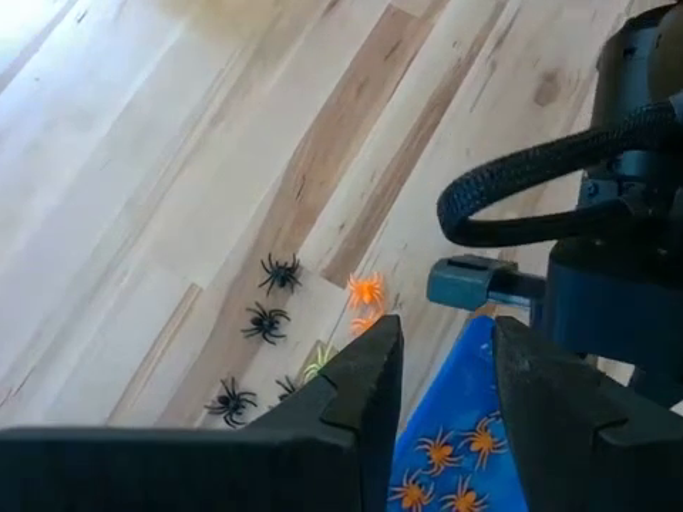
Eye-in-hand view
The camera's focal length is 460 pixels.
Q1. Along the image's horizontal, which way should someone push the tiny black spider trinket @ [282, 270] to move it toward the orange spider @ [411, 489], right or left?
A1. right

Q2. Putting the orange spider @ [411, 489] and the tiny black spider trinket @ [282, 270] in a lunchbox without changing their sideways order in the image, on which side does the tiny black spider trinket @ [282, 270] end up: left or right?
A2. left

